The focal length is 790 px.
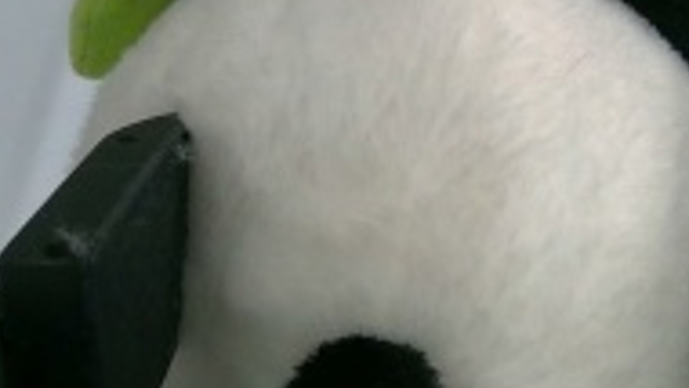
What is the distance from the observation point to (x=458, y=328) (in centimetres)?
7.2

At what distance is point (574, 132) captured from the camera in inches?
2.95

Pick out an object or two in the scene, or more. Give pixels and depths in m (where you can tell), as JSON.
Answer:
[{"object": "green leaf sprig", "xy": [114, 23]}, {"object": "plush panda", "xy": [440, 223], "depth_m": 0.074}]

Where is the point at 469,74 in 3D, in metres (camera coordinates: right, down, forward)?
(0.012, -0.012, 0.076)

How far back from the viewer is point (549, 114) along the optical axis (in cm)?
7.5

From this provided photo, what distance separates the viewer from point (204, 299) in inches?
3.25

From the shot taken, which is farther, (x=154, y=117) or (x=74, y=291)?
(x=154, y=117)

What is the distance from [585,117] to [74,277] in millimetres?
49

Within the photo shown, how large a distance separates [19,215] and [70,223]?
19.7cm

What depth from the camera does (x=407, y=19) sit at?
0.078m

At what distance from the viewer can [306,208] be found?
77 millimetres

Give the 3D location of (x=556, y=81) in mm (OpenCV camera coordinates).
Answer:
(21, -11, 76)

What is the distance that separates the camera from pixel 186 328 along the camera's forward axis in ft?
0.275

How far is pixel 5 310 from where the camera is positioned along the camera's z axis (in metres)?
0.069

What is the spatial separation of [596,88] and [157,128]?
0.046 m
